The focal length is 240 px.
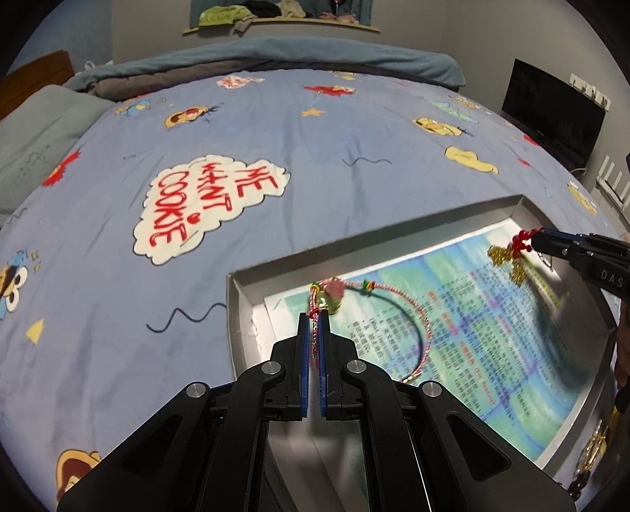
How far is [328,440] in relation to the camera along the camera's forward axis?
0.316 ft

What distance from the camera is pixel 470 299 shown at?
0.148 m

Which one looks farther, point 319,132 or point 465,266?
point 319,132

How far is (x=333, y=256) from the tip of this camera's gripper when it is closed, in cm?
4.0

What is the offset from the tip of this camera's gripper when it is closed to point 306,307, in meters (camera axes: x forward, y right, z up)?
(0.014, -0.005, 0.006)

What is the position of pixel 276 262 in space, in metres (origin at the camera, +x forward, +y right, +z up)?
(0.130, -0.021, -0.002)

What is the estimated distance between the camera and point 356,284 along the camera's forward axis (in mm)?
153

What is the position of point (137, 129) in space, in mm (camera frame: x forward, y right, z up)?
(339, -359, 264)

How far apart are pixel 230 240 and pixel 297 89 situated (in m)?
0.502

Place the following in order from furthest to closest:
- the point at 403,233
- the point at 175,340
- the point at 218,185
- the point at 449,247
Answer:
1. the point at 218,185
2. the point at 449,247
3. the point at 403,233
4. the point at 175,340

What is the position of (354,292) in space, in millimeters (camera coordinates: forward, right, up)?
(152, 25, -21)

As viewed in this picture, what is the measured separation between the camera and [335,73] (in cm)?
68.1

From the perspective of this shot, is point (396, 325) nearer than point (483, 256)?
Yes

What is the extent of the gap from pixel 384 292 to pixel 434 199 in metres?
0.132

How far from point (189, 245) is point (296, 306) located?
0.095m

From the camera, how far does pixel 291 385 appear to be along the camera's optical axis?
70 millimetres

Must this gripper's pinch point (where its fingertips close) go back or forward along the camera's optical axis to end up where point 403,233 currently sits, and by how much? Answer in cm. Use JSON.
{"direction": "forward", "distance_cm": 2.2}

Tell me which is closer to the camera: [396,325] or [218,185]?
[396,325]

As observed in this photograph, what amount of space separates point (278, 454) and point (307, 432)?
1.9cm

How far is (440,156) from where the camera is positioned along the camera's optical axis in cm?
28.6

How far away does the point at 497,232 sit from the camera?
0.620 feet

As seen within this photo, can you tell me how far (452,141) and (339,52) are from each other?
73.4 cm

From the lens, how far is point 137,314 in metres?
0.128

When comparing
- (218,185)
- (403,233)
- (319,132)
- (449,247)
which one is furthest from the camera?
(319,132)

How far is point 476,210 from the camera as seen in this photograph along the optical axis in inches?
6.67

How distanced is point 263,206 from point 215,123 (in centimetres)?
25.4

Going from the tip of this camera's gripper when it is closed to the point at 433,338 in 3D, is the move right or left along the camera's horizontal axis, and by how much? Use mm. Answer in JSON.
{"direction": "right", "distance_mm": 73}
